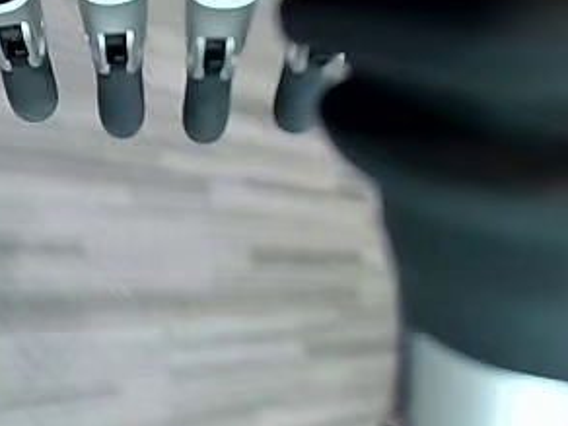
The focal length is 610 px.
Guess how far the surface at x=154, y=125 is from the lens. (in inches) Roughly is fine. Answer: 31 inches or so.
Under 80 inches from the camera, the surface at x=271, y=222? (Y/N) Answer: Y
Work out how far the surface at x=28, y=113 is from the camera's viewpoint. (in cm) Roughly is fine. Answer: Depth: 17 centimetres.
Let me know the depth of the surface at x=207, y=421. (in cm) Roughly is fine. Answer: The camera is 89 centimetres from the surface at x=207, y=421.
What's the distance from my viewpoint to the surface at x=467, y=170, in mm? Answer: About 67 millimetres from the camera.
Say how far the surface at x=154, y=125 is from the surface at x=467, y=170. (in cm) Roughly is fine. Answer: That's roughly 76 centimetres.
